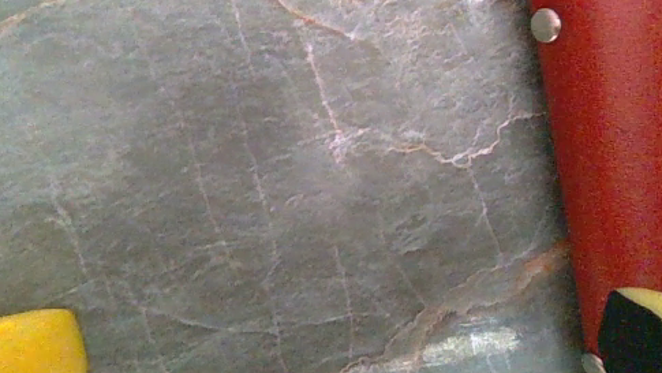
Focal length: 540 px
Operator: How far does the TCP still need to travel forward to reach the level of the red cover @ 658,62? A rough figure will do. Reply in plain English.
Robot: The red cover @ 658,62: 2 cm.
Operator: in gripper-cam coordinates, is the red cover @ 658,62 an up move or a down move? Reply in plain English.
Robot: Head up to aim at the red cover @ 658,62.
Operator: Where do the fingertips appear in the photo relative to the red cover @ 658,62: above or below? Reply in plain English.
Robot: In the photo, the fingertips are below the red cover @ 658,62.
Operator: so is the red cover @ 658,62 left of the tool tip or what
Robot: no
